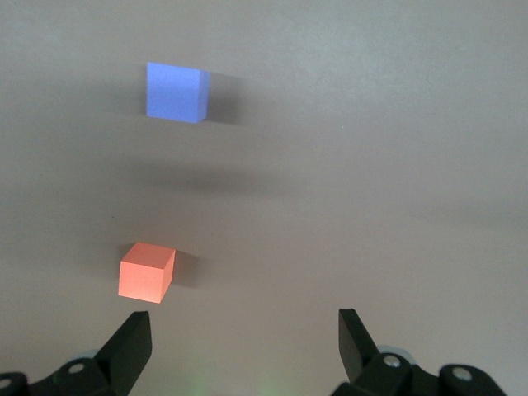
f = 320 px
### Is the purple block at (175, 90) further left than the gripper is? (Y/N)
Y

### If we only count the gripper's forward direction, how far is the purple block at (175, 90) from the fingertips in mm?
220

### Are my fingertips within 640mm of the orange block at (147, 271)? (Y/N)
Y

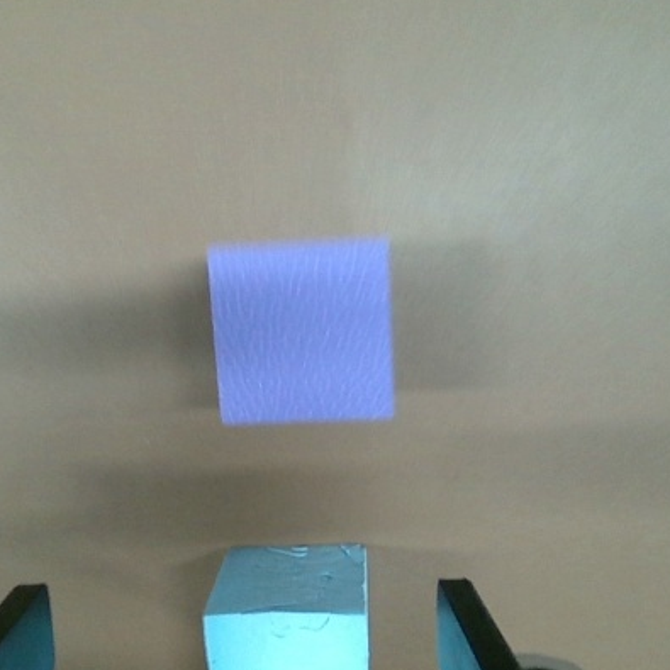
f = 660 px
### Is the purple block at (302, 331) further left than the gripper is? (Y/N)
N

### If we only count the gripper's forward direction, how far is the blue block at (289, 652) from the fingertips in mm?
62

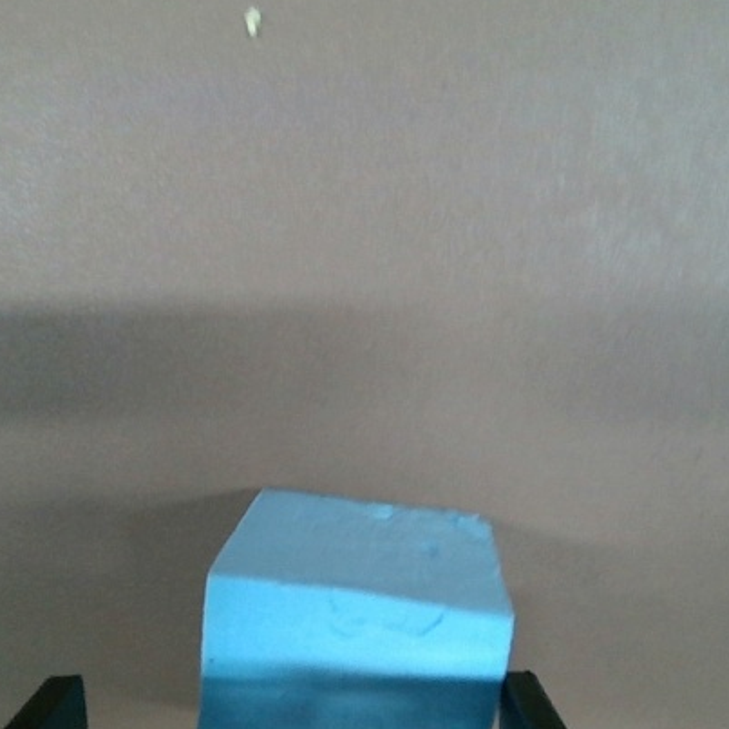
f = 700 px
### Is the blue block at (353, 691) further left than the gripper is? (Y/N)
N

